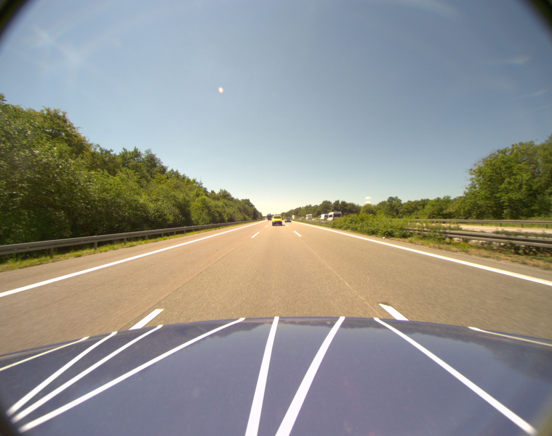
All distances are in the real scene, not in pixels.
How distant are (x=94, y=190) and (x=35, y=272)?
12368 mm

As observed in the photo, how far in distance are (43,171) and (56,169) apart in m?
0.61

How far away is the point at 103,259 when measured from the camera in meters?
8.49

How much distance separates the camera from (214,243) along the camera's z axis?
510 inches

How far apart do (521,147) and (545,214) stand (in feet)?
53.3

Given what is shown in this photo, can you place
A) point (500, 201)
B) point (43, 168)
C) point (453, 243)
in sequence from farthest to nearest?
point (500, 201)
point (43, 168)
point (453, 243)

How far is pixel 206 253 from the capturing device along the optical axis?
9455 mm

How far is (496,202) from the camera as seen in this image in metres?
30.4

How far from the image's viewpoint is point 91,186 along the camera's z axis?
617 inches

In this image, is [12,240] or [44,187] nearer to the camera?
[12,240]

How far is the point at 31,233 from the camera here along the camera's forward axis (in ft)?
37.9

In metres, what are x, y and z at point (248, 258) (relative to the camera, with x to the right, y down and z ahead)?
(-1.17, 1.57, 8.04)

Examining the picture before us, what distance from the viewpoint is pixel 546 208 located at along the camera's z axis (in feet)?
81.3

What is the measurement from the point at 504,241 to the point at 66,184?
2443 cm

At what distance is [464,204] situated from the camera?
31947 millimetres

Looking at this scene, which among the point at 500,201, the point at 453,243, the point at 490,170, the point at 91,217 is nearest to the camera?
the point at 453,243

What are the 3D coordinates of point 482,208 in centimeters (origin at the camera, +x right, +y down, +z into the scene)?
(3112, -175, 2933)

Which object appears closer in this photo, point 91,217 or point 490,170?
point 91,217

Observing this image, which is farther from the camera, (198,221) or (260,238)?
(198,221)

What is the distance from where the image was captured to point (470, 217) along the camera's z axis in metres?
36.2

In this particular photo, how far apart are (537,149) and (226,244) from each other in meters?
52.9

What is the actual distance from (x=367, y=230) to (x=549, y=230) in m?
19.2

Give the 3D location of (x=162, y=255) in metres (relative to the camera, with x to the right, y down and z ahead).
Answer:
(-5.35, 1.66, 9.07)
